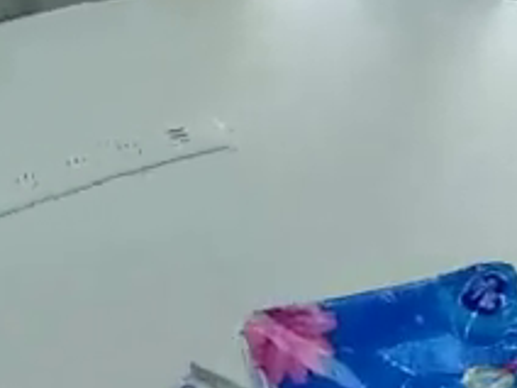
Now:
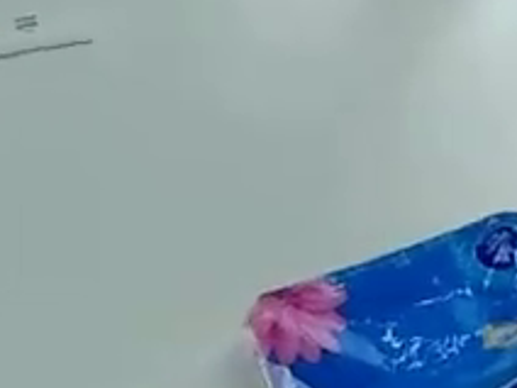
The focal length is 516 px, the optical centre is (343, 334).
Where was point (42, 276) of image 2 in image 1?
[267, 296]
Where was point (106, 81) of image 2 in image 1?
[255, 173]
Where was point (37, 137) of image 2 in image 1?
[226, 215]
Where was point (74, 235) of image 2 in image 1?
[278, 272]
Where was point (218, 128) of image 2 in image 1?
[342, 199]
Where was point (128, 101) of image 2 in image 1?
[276, 186]
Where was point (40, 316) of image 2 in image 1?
hidden
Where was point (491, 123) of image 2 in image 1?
out of view
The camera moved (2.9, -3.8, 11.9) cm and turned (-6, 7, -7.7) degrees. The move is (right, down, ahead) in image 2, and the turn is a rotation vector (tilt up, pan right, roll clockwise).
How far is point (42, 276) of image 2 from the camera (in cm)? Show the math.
Match in image 1: (267, 296)
Lens distortion: too large to triangulate
Estimated depth ≈ 14.7 cm
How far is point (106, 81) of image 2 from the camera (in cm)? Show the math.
Match in image 1: (255, 173)
Lens distortion: too large to triangulate
Estimated depth ≈ 21.0 cm
